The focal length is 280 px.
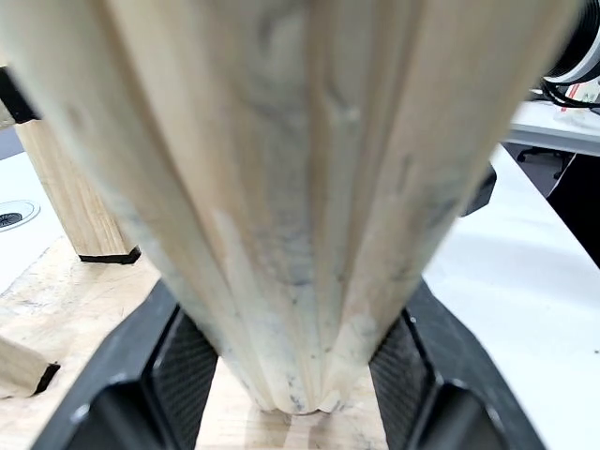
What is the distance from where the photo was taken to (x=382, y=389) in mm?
68

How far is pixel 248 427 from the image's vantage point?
13.2 centimetres

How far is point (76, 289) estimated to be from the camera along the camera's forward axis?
20.0 cm

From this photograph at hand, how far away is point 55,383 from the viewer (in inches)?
5.84

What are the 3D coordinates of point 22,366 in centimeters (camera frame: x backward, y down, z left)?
(-14.0, 6.3, 13.9)

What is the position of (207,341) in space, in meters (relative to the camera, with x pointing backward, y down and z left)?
(-0.073, 0.026, 0.024)

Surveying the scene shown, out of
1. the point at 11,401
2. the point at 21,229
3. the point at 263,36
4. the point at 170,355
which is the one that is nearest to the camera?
the point at 263,36

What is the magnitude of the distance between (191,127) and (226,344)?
0.053 m

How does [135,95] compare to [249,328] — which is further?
[249,328]

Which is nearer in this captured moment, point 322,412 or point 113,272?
point 322,412

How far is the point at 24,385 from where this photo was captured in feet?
0.459

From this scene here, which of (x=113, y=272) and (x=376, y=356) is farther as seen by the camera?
(x=113, y=272)

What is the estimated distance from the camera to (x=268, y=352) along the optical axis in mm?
70

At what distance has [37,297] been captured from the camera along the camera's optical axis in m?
0.191

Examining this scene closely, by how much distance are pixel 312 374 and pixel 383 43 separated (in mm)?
76

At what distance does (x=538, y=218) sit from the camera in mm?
321

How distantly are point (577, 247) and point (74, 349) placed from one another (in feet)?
1.416

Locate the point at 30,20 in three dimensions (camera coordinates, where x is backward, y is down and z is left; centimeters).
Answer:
(-3.0, -2.4, 3.0)

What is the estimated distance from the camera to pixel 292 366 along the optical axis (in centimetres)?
7.4

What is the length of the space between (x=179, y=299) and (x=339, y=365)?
4.4cm

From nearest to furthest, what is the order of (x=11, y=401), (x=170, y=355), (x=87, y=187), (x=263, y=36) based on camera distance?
(x=263, y=36)
(x=170, y=355)
(x=11, y=401)
(x=87, y=187)

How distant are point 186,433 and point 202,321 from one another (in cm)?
2.5

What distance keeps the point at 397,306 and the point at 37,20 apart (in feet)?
0.228
